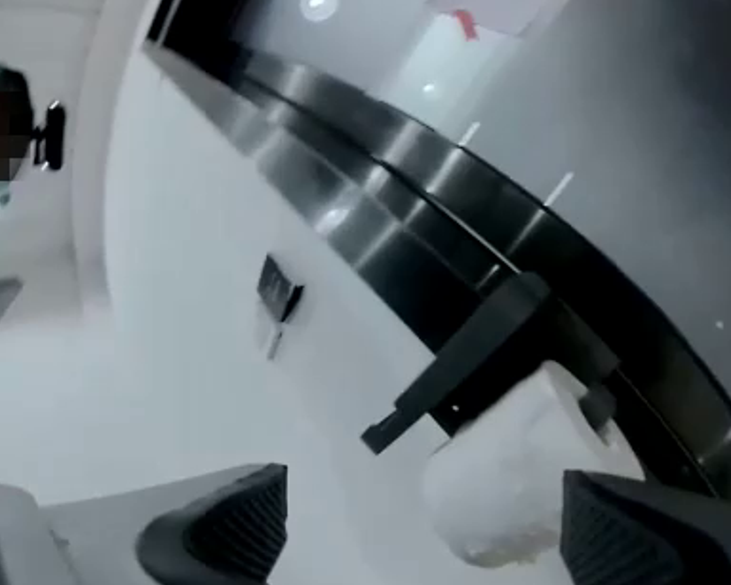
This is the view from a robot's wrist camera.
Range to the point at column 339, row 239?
about 322 millimetres

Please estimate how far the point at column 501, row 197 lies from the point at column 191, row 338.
about 853 millimetres

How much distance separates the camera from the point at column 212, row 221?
about 639 millimetres

